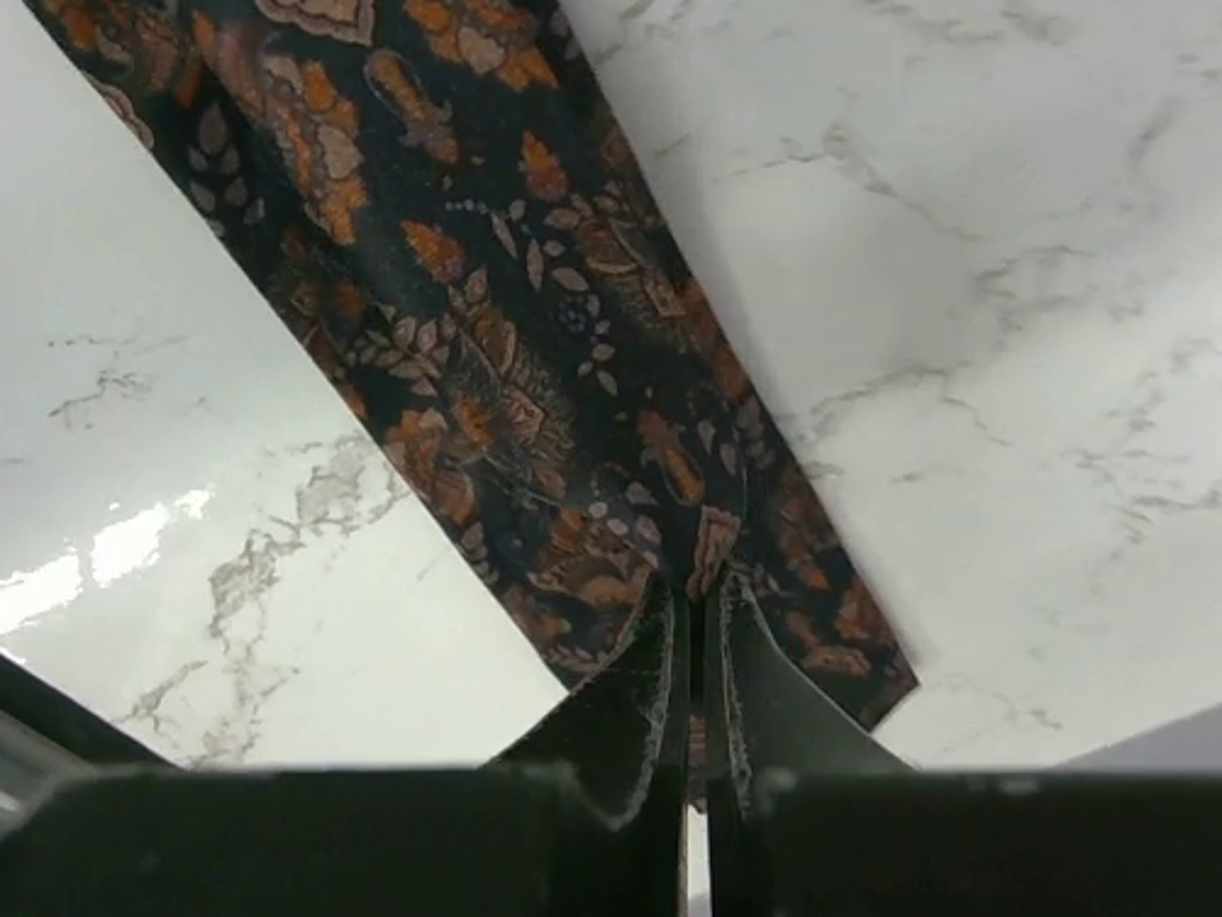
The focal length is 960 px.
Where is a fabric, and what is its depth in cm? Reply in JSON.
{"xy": [345, 64], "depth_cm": 13.3}
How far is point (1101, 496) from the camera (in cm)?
21.6
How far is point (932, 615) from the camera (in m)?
0.233
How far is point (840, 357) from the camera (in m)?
0.183
